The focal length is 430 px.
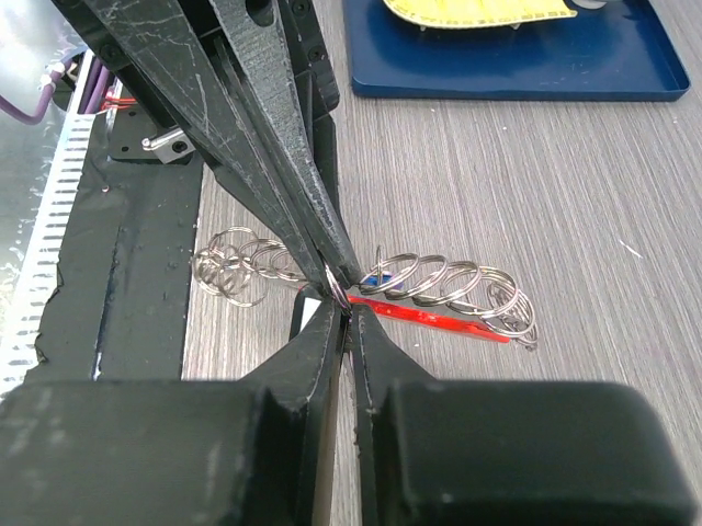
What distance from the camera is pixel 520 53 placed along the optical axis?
461 mm

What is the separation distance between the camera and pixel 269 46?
11.8cm

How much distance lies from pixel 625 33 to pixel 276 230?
0.550 meters

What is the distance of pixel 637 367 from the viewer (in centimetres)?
32.8

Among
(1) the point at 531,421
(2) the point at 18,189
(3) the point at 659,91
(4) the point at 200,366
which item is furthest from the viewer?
(3) the point at 659,91

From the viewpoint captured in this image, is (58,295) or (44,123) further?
(44,123)

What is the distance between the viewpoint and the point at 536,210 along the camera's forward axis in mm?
382

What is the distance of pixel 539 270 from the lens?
357mm

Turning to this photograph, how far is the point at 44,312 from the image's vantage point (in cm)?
31.2

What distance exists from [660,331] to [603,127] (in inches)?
8.30

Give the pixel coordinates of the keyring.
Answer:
[508,298]

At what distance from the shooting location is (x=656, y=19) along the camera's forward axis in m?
0.484

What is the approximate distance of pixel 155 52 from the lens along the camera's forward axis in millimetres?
112

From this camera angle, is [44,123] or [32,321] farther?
[44,123]

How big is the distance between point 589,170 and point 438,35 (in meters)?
0.215

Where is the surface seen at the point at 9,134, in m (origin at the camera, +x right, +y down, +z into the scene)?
(-0.302, -0.113, 0.374)

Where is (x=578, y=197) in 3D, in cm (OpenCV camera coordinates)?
(20.7, -5.9, 39.1)

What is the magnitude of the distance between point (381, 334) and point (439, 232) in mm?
266
